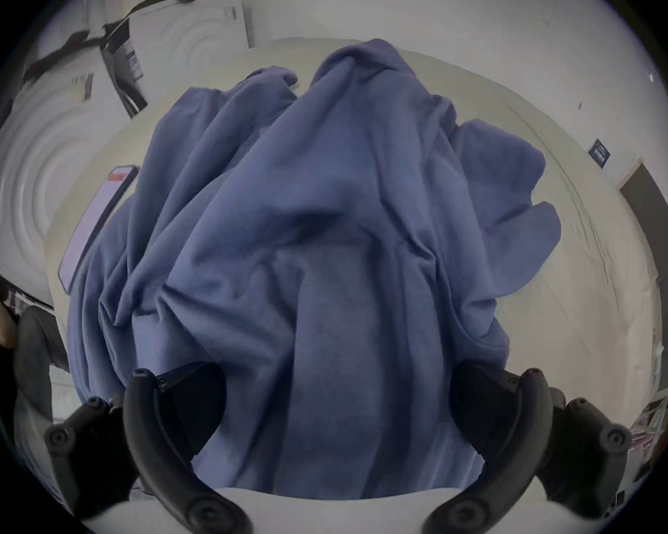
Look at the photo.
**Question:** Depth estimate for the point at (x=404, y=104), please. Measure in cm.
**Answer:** 8.2 centimetres

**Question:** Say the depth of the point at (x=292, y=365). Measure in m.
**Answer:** 0.088 metres

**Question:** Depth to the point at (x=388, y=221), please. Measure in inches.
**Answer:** 3.7 inches

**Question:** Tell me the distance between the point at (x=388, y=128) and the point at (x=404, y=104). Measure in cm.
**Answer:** 1.9 centimetres

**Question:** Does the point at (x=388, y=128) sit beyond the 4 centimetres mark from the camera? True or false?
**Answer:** true

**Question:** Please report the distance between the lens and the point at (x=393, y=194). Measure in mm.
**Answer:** 91 millimetres

